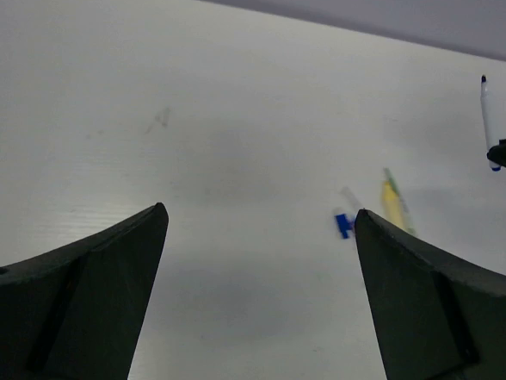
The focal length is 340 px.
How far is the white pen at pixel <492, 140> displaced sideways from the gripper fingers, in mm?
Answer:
199 millimetres right
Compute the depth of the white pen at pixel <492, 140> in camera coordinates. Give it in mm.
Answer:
298 millimetres
